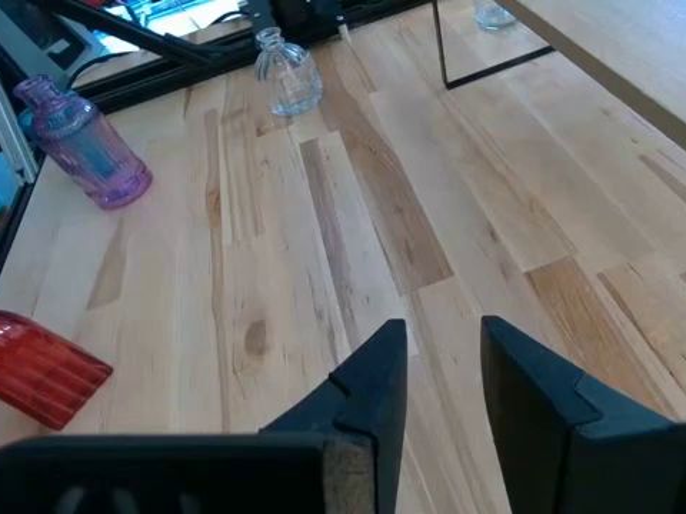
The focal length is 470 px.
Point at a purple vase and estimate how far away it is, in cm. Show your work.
Position in the image: (79, 137)
Opposite edges: (56, 162), (103, 116)
Span in pixels = sqrt((103 - 56)^2 + (162 - 116)^2) = 66 px
Real span: about 6.2 cm
Depth = focal length * real span / span in pixels = 470 * 6.2 / 66 = 44.2 cm
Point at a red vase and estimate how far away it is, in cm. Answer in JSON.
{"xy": [17, 361], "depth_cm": 29.5}
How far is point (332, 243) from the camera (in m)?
0.388
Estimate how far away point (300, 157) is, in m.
0.473
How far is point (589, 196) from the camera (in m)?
0.364
